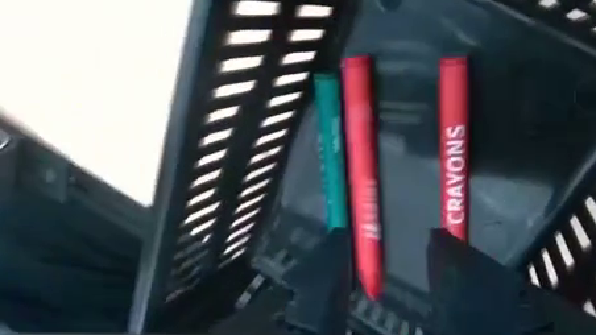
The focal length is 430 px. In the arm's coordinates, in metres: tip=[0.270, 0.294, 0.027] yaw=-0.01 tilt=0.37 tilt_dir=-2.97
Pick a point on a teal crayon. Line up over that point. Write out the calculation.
Teal crayon: at (327, 89)
Where the gripper would land: (423, 186)
Error right in the picture: about -0.030 m
Error up in the picture: about 0.031 m
Picture right, in the arm's axes = (cos(yaw), sin(yaw)) = (cos(-0.01), sin(-0.01)) = (1.000, -0.010)
Picture up, in the arm's axes = (-sin(yaw), cos(yaw)) = (0.010, 1.000)
Move = error right * picture right + error up * picture up = -0.030 * (1.000, -0.010) + 0.031 * (0.010, 1.000) = (-0.030, 0.031) m
New position = tip + move = (0.270, 0.294) + (-0.030, 0.031) = (0.240, 0.325) m
Length of the move = sqrt((-0.030)^2 + 0.031^2) = 0.043 m
Already lined up (within 0.02 m)? 0.043 >= 0.02, so no
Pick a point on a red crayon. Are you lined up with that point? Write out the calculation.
Red crayon: at (360, 128)
Where the gripper would land: (423, 186)
Error right in the picture: about -0.019 m
Error up in the picture: about 0.019 m
Picture right, in the arm's axes = (cos(yaw), sin(yaw)) = (cos(-0.01), sin(-0.01)) = (1.000, -0.010)
Picture up, in the arm's axes = (-sin(yaw), cos(yaw)) = (0.010, 1.000)
Move = error right * picture right + error up * picture up = -0.019 * (1.000, -0.010) + 0.019 * (0.010, 1.000) = (-0.019, 0.019) m
New position = tip + move = (0.270, 0.294) + (-0.019, 0.019) = (0.251, 0.313) m
Length of the move = sqrt((-0.019)^2 + 0.019^2) = 0.027 m
Lined up (within 0.02 m)? 0.027 >= 0.02, so no
